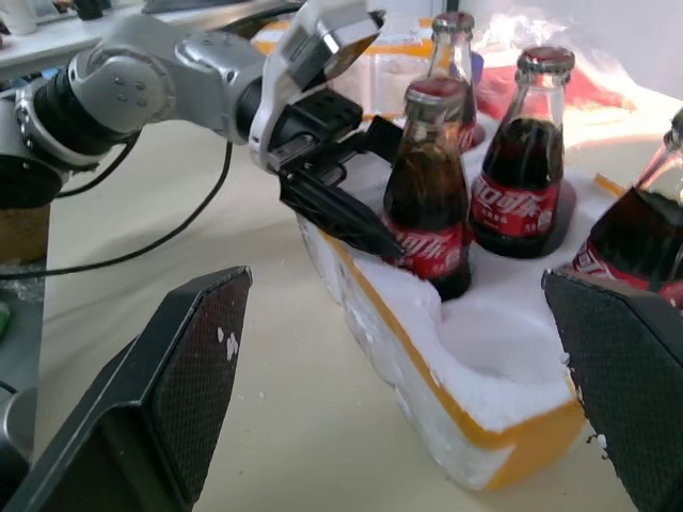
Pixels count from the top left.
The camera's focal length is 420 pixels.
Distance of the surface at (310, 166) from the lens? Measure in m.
around 0.250 m

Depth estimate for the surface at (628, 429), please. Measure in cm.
around 7.0 cm

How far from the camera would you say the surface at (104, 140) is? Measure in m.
around 0.288 m

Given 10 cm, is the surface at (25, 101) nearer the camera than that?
no

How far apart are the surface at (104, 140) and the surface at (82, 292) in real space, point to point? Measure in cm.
around 16.0 cm

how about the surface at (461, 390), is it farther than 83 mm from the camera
yes

